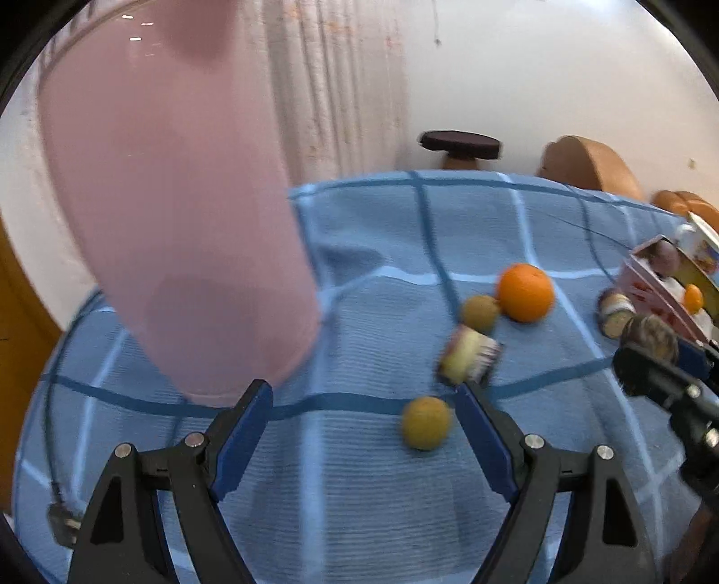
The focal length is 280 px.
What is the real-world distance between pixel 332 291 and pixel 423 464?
0.145 metres

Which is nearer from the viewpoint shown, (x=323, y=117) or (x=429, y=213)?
(x=429, y=213)

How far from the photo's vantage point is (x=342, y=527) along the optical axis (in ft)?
0.319

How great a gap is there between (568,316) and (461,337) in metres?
0.120

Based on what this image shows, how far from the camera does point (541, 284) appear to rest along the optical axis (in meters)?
0.167

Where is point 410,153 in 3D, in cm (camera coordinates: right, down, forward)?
(44.8, -144.0, 223.4)

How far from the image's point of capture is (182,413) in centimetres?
15.0

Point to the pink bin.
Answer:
(139, 40)

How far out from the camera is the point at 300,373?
0.168 metres

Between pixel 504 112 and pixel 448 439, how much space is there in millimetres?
2563

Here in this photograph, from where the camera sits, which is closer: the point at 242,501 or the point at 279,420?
the point at 242,501

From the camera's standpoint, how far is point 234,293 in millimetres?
120

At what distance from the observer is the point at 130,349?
183mm

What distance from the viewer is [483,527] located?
3.63 inches

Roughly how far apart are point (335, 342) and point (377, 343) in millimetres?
26

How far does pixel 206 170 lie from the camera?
85 millimetres

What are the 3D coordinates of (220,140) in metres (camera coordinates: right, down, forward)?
(-0.056, -0.067, 0.084)

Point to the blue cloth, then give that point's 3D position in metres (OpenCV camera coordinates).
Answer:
[354,260], at (-0.006, -0.040, 0.225)

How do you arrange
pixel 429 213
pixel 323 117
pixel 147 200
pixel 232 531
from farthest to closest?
pixel 323 117
pixel 429 213
pixel 232 531
pixel 147 200
